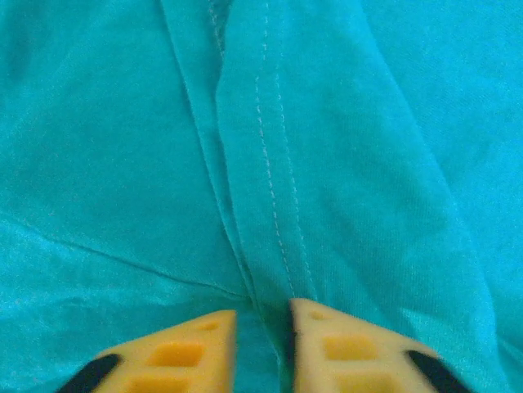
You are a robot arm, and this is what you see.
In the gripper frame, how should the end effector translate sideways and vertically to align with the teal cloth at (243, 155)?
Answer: 0.5cm left, then 4.5cm up.
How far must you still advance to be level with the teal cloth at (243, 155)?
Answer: Roughly 1.1cm.
